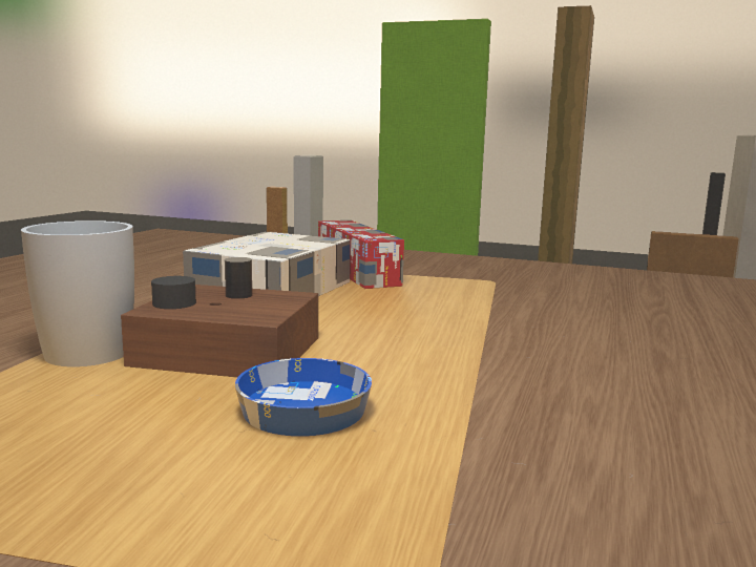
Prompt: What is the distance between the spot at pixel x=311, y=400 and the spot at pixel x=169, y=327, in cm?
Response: ~12.2 cm.

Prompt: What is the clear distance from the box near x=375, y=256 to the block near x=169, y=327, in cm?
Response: ~18.2 cm.

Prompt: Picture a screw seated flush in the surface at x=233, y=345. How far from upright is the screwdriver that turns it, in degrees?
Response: ~90 degrees.

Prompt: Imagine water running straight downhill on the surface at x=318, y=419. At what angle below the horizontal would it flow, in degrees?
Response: ~77 degrees.

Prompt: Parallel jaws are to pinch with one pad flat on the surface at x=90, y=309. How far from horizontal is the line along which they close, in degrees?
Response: ~4 degrees.

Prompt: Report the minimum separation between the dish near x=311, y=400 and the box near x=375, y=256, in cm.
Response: ~28.4 cm.

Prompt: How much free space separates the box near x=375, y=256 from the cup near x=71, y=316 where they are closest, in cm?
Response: ~27.1 cm.

